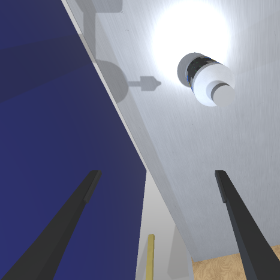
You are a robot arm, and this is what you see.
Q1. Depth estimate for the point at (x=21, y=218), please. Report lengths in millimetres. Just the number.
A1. 496

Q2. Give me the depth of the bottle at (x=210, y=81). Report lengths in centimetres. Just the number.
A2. 23.2

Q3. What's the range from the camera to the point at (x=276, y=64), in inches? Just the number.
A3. 12.5

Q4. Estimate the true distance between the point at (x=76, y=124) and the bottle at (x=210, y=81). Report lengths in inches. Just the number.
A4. 26.7

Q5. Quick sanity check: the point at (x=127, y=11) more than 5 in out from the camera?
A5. Yep

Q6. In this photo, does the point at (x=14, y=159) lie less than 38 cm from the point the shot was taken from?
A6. Nope

